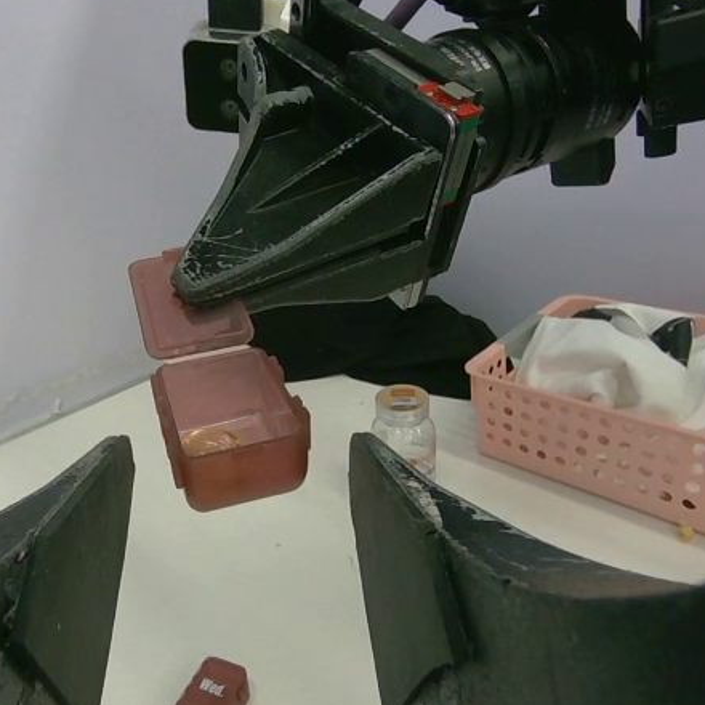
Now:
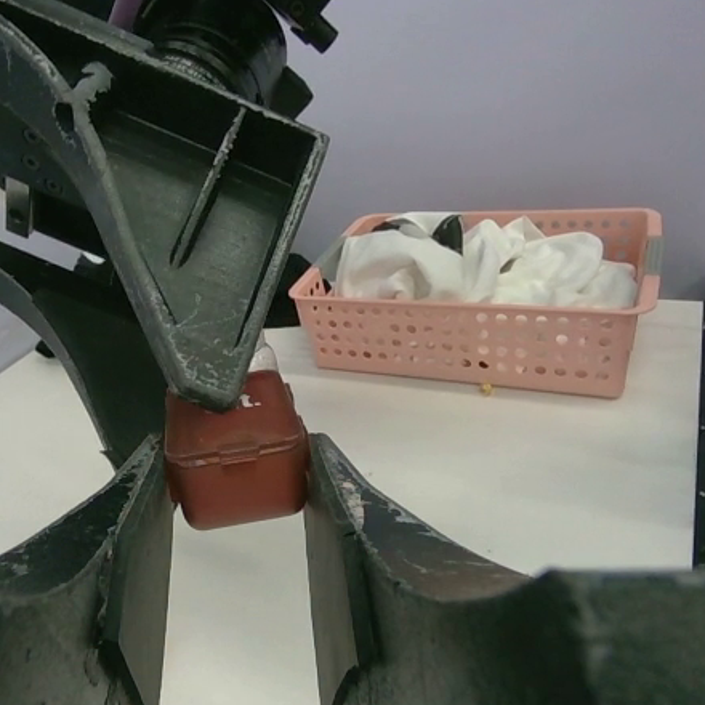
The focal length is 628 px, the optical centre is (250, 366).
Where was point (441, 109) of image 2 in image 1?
[691, 191]
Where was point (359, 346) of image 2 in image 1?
[534, 443]
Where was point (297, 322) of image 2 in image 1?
[468, 399]
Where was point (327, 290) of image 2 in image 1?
[508, 371]
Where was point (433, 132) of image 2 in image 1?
[675, 215]
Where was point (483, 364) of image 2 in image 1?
[688, 503]
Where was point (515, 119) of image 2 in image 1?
out of view
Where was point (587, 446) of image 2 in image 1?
out of view
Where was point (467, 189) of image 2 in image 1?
[703, 287]
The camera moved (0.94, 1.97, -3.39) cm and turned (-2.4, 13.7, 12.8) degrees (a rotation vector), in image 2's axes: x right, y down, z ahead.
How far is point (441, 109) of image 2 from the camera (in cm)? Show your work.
In image 1: (691, 191)
Lens distortion: too large to triangulate
Estimated depth ≈ 67.4 cm
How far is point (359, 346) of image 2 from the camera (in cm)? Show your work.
In image 1: (534, 443)
Lens distortion: small
With the camera's turn undone = (534, 443) rotated by (2.4, -13.7, -12.8) degrees = (375, 368)
Parallax in y = 368 − 346 = 22 px
Pixels from centre = 368 − 366 = 2 px
Depth = (focal length × move down − pixels from centre × move ahead) / parallax = (628 × 1.97 − 2 × (-3.39)) / 22 = (1237.16 − (-6.78)) / 22 = 1243.94 / 22 = 56.5 cm
